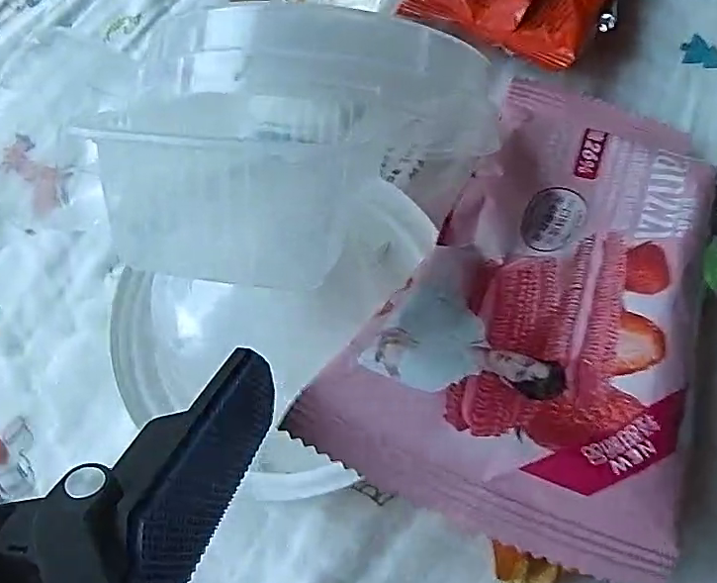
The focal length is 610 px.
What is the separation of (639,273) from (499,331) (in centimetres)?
3.5

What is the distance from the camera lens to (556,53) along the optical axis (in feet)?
0.550

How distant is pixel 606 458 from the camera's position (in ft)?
0.340

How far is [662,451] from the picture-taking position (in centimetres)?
10.2

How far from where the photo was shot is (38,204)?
204 mm

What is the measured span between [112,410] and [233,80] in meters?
0.110

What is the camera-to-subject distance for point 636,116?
0.162 m

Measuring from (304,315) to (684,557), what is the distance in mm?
121

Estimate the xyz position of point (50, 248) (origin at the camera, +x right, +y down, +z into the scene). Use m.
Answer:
(-0.109, -0.010, 0.195)

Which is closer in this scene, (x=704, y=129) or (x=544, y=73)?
(x=704, y=129)

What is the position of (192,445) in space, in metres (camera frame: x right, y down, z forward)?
(-0.026, 0.024, 0.088)

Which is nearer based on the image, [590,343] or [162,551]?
[162,551]

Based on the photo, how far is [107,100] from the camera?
21.9 cm

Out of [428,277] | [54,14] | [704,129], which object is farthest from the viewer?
[54,14]

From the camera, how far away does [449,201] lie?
0.155 m

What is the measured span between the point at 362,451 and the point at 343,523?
0.046 metres

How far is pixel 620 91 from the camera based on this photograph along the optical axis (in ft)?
0.602

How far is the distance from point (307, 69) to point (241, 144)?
0.062 ft

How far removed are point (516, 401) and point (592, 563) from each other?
0.035m

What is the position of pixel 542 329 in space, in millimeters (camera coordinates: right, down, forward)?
(40, 9, 129)

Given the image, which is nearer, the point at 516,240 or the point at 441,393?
the point at 441,393

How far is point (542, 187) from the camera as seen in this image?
0.503ft

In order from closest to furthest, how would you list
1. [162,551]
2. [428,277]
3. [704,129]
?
[162,551] → [428,277] → [704,129]
